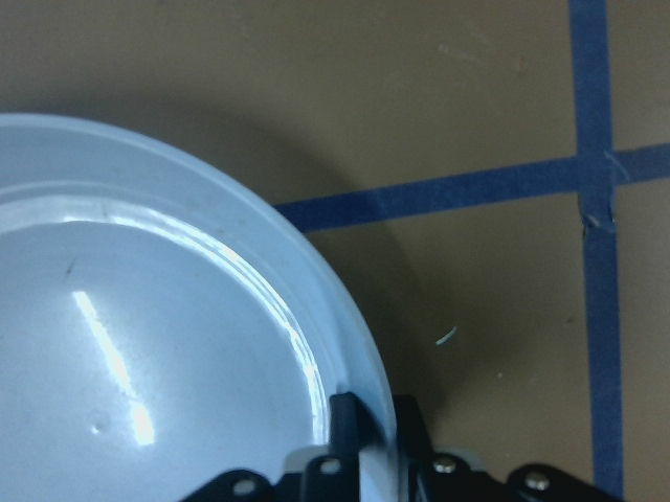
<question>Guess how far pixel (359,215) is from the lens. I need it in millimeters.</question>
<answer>145mm</answer>
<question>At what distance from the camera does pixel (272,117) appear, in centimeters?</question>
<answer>14cm</answer>
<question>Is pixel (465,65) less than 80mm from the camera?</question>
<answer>No</answer>
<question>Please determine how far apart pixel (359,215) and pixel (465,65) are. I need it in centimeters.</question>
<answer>5cm</answer>
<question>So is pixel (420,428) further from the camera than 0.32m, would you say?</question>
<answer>No</answer>
